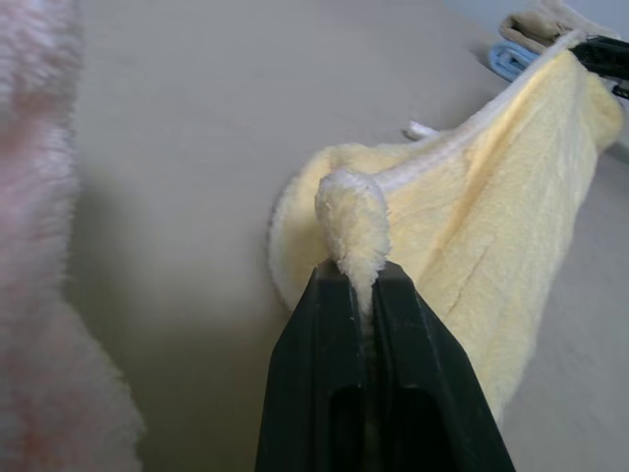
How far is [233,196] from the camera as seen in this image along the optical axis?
166 millimetres

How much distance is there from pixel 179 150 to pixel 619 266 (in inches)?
10.90

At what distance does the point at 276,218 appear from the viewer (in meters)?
0.163

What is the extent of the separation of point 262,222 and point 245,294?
3.7 cm

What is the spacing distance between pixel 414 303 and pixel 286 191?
115 millimetres

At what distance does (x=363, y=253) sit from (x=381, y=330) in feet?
0.060

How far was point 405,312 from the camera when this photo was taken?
0.071 metres

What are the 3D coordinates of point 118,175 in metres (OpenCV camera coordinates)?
(-0.077, -0.025, 0.151)

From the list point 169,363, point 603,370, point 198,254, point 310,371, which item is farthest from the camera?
point 603,370

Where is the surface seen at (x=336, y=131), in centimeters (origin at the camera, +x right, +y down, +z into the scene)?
(1.4, -6.7, 24.1)

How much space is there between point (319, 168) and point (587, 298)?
0.161 metres

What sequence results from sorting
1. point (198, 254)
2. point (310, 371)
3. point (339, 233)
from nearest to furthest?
point (310, 371)
point (339, 233)
point (198, 254)

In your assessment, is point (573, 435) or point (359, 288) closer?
point (359, 288)

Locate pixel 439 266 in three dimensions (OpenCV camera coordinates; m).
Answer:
(0.039, 0.009, 0.120)

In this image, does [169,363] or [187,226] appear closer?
[169,363]

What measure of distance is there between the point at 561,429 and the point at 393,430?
0.388 ft

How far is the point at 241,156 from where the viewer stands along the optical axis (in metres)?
0.188

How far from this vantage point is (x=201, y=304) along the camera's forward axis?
4.98 inches

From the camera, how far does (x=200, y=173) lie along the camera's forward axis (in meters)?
0.169

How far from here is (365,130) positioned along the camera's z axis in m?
0.257

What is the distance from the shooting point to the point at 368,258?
0.080 metres

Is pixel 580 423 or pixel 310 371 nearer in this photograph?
pixel 310 371

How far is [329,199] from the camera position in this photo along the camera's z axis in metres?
0.095
